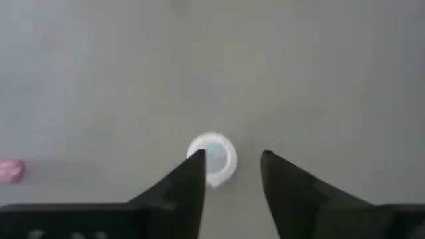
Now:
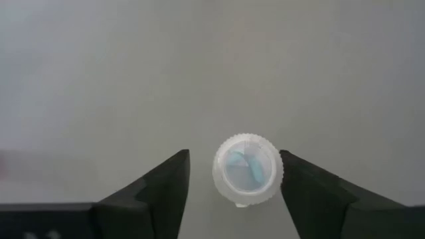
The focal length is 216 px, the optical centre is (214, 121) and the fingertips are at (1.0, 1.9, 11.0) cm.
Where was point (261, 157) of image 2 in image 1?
[219, 147]
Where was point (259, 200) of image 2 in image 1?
[224, 178]
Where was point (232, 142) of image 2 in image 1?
[199, 139]
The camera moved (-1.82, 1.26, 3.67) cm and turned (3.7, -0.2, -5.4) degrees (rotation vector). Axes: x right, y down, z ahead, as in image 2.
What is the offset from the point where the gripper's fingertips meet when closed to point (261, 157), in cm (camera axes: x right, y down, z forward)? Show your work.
Match in image 1: (219, 147)
Lens distortion: small
With the camera's turn undone = (219, 147) rotated by (-3.7, 0.2, 5.4) degrees = (217, 162)
Shift in x = 217 − 261 = -44 px
Pixels from centre = 217 − 214 = 3 px
Depth = (focal length × move right − pixels from centre × move ahead) ÷ shift = (216 × (-1.82) − 3 × 3.67) ÷ (-44) = (-393.12 − 11.01) ÷ (-44) = -404.13 ÷ (-44) = 9.2 cm
Right of the camera = (x − centre x) × depth ÷ focal length = (261 − 214) × 9.2 ÷ 216 = 2.0 cm
Down from the camera = (y − centre y) × depth ÷ focal length = (157 − 121) × 9.2 ÷ 216 = 1.5 cm
From the fingertips = (right, down, depth) − fingertips = (2.0, 1.5, 9.2) − (1.0, 1.9, 11.0) = (1.0, -0.4, -1.8) cm
Between the fingers? yes
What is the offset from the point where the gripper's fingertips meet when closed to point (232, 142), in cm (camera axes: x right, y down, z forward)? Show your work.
Match in image 1: (199, 139)
Lens distortion: small
With the camera's turn undone = (199, 139) rotated by (-3.7, 0.2, 5.4) degrees = (197, 152)
Shift in x = 197 − 232 = -35 px
Pixels from centre = 197 − 214 = -17 px
Depth = (focal length × move right − pixels from centre × move ahead) ÷ shift = (216 × (-1.82) − (-17) × 3.67) ÷ (-35) = (-393.12 − (-62.39)) ÷ (-35) = -330.73 ÷ (-35) = 9.4 cm
Right of the camera = (x − centre x) × depth ÷ focal length = (232 − 214) × 9.4 ÷ 216 = 0.8 cm
Down from the camera = (y − centre y) × depth ÷ focal length = (142 − 121) × 9.4 ÷ 216 = 0.9 cm
From the fingertips = (right, down, depth) − fingertips = (0.8, 0.9, 9.4) − (1.0, 1.9, 11.0) = (-0.2, -1.0, -1.6) cm
Between the fingers? maybe
